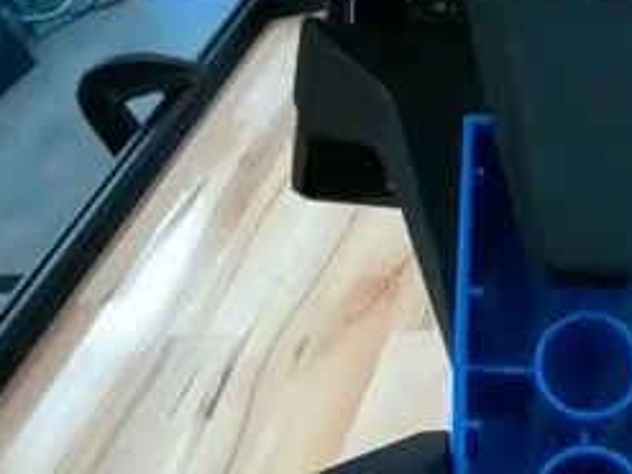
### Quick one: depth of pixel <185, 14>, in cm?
~330.9 cm

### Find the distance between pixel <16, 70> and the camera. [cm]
~355.8 cm

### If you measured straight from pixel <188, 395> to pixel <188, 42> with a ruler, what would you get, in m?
~2.799 m

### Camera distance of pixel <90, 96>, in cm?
~66.2 cm

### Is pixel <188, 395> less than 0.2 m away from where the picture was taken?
No

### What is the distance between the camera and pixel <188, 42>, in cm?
~309.4 cm

